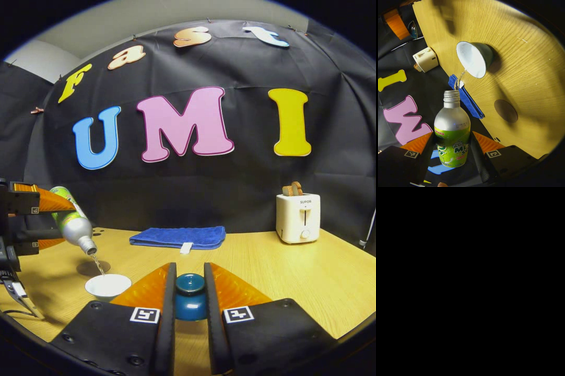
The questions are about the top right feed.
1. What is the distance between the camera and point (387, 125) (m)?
about 0.310 m
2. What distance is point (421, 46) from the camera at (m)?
about 0.466 m
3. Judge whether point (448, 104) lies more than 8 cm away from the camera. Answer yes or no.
yes
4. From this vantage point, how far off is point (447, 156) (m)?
about 0.095 m
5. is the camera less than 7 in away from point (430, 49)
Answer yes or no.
no
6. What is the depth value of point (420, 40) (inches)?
about 17.4 in
